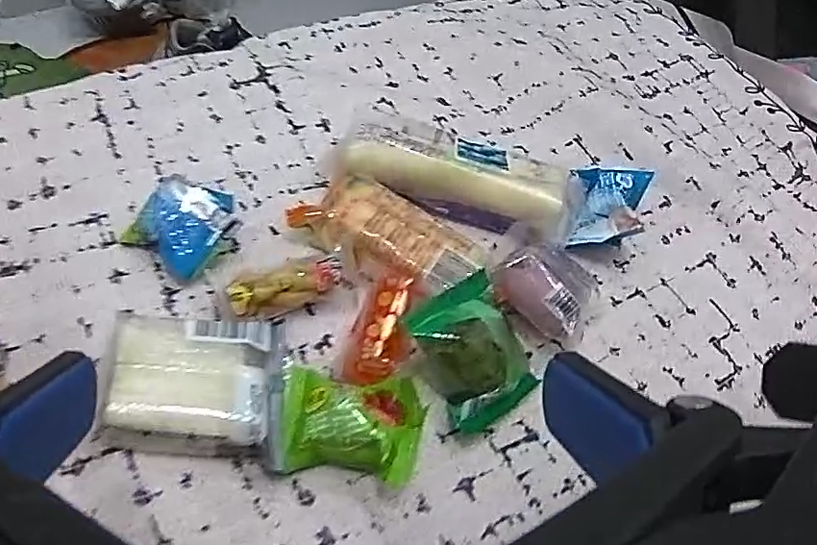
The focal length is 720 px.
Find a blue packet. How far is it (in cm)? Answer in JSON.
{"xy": [185, 221], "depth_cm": 32.5}
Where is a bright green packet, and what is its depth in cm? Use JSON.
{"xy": [344, 418], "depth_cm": 25.6}
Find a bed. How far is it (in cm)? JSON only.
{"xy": [666, 86], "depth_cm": 47.3}
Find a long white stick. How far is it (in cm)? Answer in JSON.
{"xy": [450, 178], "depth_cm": 35.4}
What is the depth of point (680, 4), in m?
0.587
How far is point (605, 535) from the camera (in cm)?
6.3
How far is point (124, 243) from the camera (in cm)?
34.1
